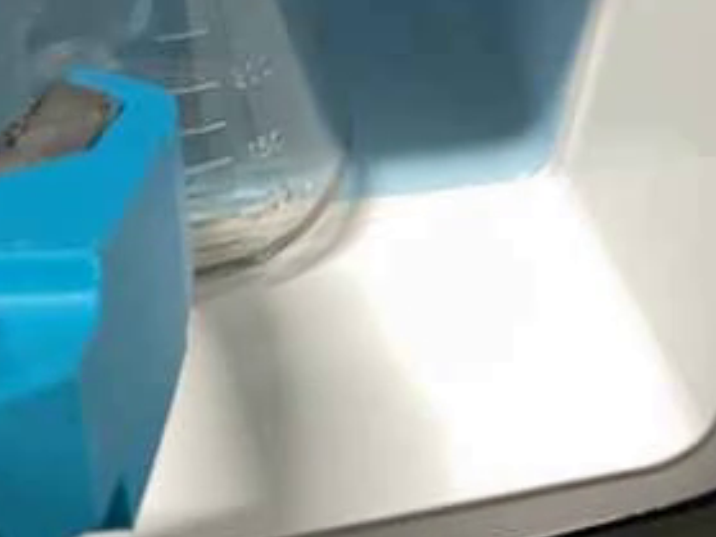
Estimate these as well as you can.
what is distance of the surface at <678, 502> to the camera
(Unit: centimetres)
about 23.4 cm
what is distance of the surface at <560, 417> to the camera
(Unit: centimetres)
about 21.8 cm
what is distance of the surface at <594, 106> to the camera
(Unit: centimetres)
about 23.8 cm
what is distance of the surface at <211, 371> to the camera
(Unit: centimetres)
about 22.2 cm
what is distance of the surface at <370, 14> to the camera
(Unit: centimetres)
about 30.1 cm
what is distance of the surface at <486, 1> to the camera
(Unit: centimetres)
about 28.7 cm
